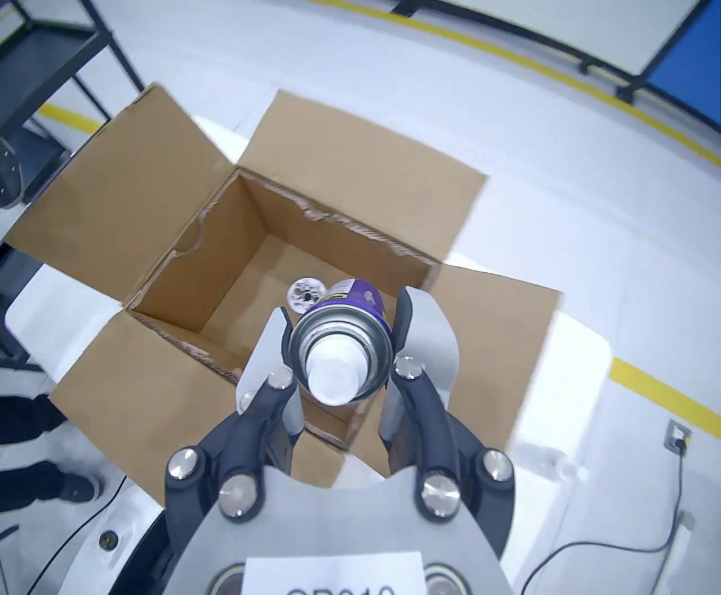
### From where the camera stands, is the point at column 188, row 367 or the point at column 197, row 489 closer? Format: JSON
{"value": "point at column 197, row 489"}

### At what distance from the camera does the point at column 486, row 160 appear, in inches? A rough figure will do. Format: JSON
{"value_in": 52}

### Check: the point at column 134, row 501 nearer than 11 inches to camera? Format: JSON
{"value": false}

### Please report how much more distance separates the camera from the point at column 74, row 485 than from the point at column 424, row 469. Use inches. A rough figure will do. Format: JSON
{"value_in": 30}

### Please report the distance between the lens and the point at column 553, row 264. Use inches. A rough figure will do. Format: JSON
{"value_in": 45}

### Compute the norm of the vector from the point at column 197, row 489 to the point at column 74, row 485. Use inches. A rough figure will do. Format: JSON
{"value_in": 50}

